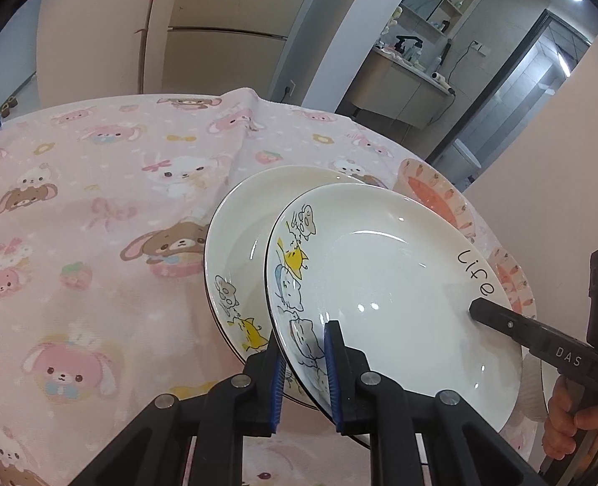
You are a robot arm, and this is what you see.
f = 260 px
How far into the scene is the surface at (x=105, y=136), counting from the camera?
22.4 centimeters
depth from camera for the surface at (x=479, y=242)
38.0 centimeters
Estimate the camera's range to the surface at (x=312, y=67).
117.5 centimeters
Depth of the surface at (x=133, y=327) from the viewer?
13.7 centimeters
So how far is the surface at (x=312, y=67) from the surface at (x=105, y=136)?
130.1 centimeters
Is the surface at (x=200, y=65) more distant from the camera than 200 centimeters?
no
